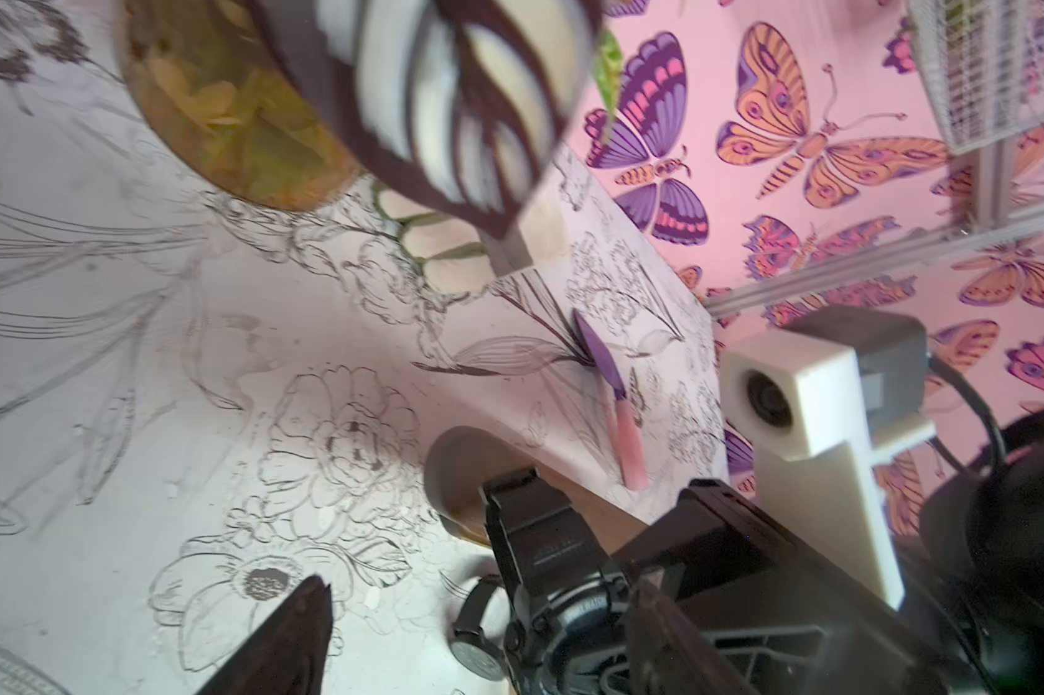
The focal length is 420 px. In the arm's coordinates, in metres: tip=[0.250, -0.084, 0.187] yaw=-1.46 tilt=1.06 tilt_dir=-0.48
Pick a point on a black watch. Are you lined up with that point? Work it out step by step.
Black watch: at (473, 649)
Going straight down, the gripper lands at: (237, 557)
Gap right in the picture ≈ 0.144 m
Gap up in the picture ≈ -0.057 m
Picture right, in the arm's axes = (cos(yaw), sin(yaw)) = (cos(-1.46), sin(-1.46)) = (0.111, -0.994)
Picture up, in the arm's axes = (-sin(yaw), cos(yaw)) = (0.994, 0.111)
Move = gap right · picture right + gap up · picture up = 0.144 · (0.111, -0.994) + (-0.057) · (0.994, 0.111) = (-0.041, -0.149) m
New position = tip + move = (0.250, -0.084) + (-0.041, -0.149) = (0.209, -0.233) m
Distance to move = √((-0.041)² + (-0.149)²) = 0.155 m
Lined up (within 0.02 m)? 0.155 ≥ 0.02, so no
